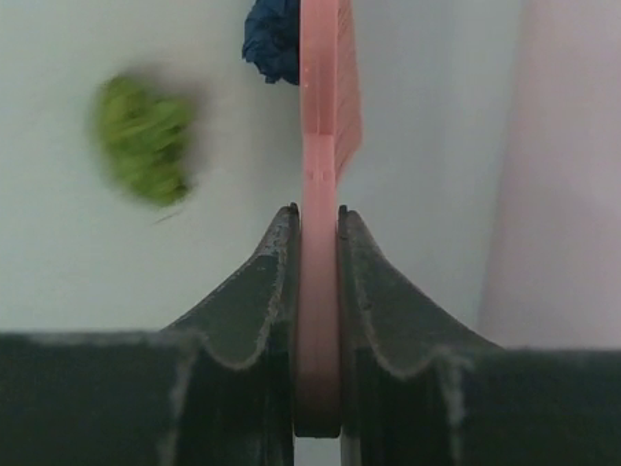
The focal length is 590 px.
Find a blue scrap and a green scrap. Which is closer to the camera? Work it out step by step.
Blue scrap: at (274, 19), depth ≈ 22.0 cm
Green scrap: at (143, 120), depth ≈ 19.8 cm
Depths: 19.8 < 22.0
Closer to the camera: green scrap
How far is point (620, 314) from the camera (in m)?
0.36
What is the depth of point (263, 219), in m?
0.26
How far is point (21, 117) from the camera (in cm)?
18.3
